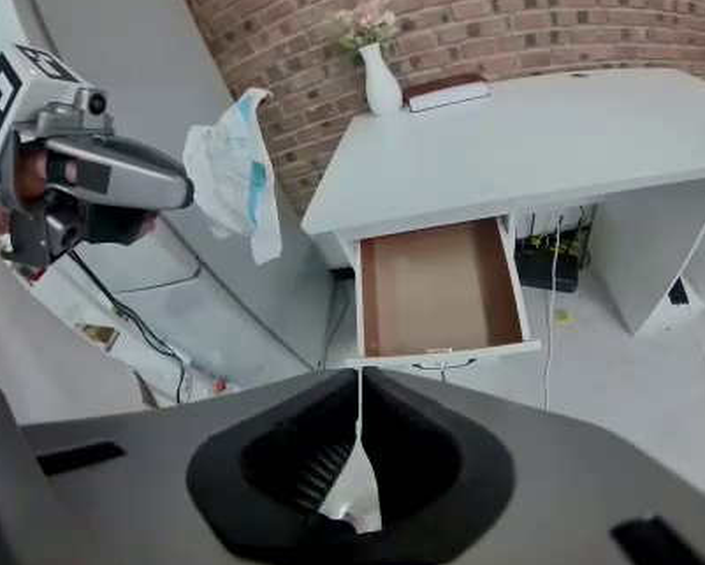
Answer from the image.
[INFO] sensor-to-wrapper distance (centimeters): 15
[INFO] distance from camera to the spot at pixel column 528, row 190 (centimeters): 33
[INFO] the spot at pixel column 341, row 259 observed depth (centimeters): 141
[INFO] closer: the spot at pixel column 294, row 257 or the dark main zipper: dark main zipper not visible
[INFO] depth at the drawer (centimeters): 60
